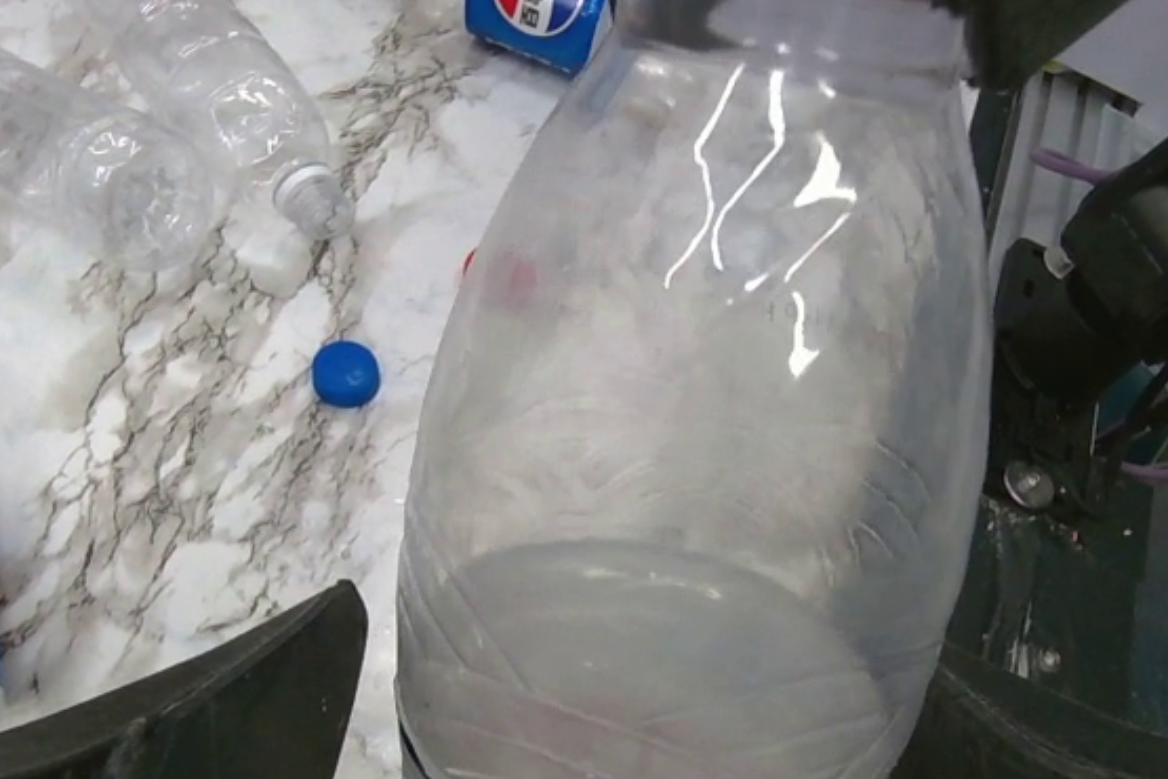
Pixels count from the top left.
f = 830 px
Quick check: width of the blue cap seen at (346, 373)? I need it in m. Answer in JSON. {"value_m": 0.029}
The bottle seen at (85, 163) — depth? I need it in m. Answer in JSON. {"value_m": 0.334}
